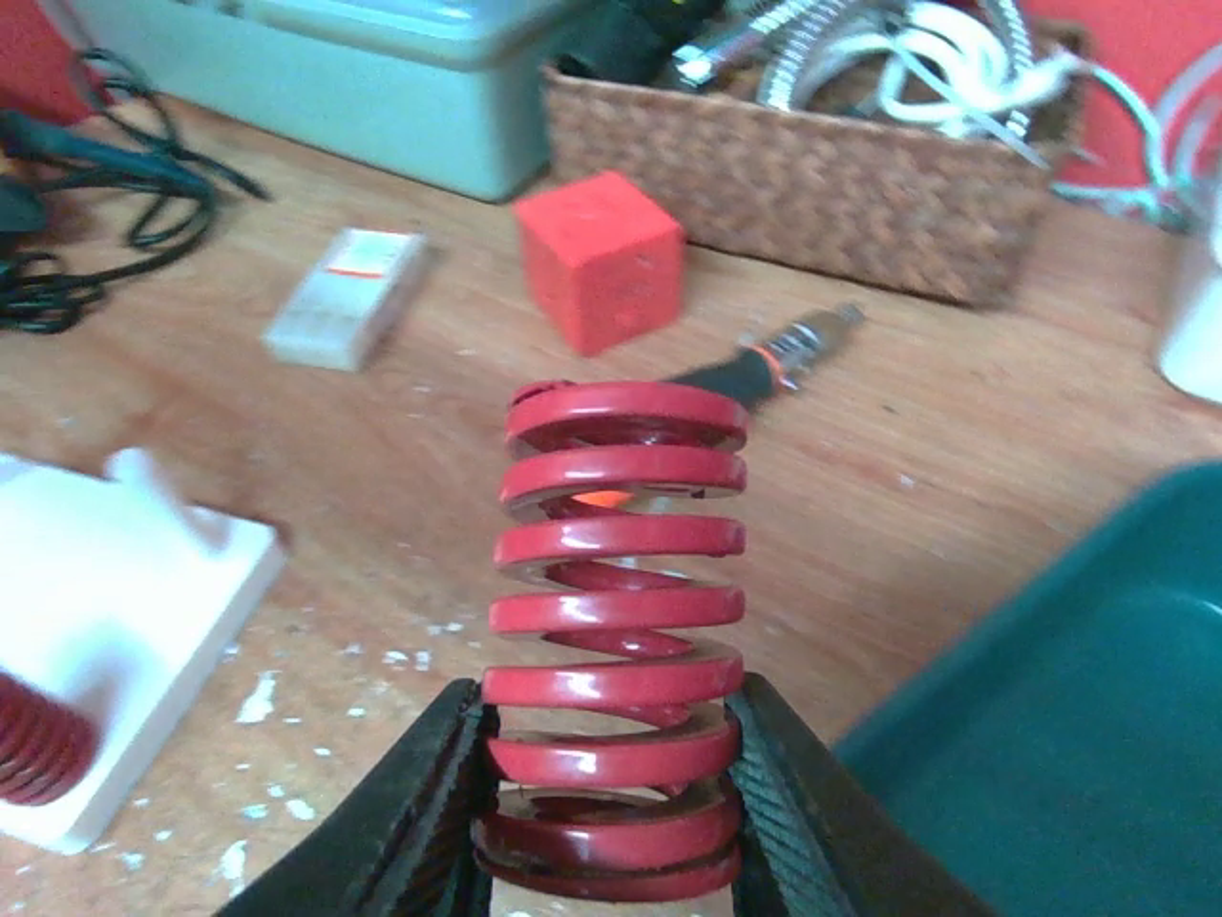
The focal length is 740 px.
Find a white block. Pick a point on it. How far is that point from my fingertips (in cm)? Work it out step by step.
Where the fingertips would meet: at (611, 710), depth ≈ 9.6 cm
White block: at (136, 612), depth ≈ 27.1 cm
Ahead = object depth − fingertip depth = 27.1 − 9.6 = 17.5 cm
Right of the fingertips ≈ -17.4 cm
Down from the fingertips ≈ 2.5 cm
Total distance = √(ahead² + right² + down²) = √(17.5² + (-17.4)² + 2.5²) = 24.8 cm
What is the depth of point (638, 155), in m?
0.394
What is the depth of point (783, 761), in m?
0.068
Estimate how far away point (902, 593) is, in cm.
28.2
